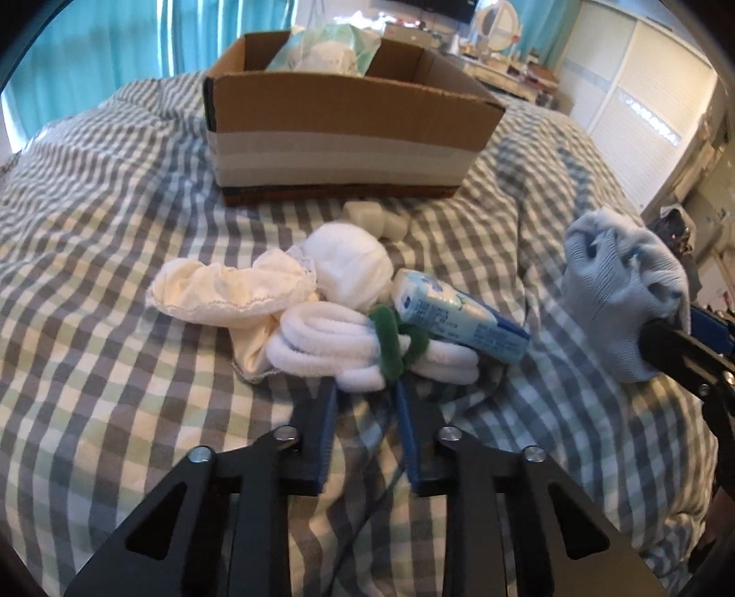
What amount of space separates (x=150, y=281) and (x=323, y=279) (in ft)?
0.348

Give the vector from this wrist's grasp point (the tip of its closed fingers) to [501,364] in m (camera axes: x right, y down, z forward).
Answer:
(0.080, -0.003, 0.019)

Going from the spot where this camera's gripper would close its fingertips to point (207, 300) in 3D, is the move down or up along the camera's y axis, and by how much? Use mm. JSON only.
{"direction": "up", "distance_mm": 39}

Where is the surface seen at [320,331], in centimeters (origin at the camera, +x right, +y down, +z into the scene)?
(-1.8, 0.9, 11.6)

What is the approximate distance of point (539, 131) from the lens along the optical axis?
28.7cm

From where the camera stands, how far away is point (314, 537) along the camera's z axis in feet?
0.254

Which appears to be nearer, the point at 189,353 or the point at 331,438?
the point at 331,438

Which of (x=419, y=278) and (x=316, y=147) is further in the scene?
(x=316, y=147)

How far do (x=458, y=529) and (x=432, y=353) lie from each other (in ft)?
0.267

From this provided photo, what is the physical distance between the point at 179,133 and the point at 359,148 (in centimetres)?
23.4

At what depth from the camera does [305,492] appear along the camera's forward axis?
0.216 ft

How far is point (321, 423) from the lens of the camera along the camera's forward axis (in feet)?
0.280

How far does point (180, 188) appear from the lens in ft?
0.602

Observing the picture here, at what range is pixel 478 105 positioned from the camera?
0.505 feet

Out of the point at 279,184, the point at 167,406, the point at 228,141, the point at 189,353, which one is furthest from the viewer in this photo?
the point at 279,184

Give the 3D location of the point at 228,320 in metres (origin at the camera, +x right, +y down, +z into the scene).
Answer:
(-0.060, 0.005, 0.115)

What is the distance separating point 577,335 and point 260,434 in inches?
7.15

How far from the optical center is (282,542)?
1.77 inches

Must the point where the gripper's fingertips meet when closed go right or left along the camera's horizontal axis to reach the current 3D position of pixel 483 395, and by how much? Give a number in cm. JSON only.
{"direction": "right", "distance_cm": 6.4}

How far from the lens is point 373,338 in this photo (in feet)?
0.383

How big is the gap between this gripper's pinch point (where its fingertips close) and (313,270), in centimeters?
6.2

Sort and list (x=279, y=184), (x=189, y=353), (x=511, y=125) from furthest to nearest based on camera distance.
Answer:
(x=511, y=125) → (x=279, y=184) → (x=189, y=353)

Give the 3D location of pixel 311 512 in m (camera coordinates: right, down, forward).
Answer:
(-0.019, 0.074, 0.083)

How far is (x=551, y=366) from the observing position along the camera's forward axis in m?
0.132

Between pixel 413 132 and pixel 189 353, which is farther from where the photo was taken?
pixel 413 132

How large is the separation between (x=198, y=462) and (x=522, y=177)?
0.336 metres

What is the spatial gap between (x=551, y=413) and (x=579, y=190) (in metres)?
0.249
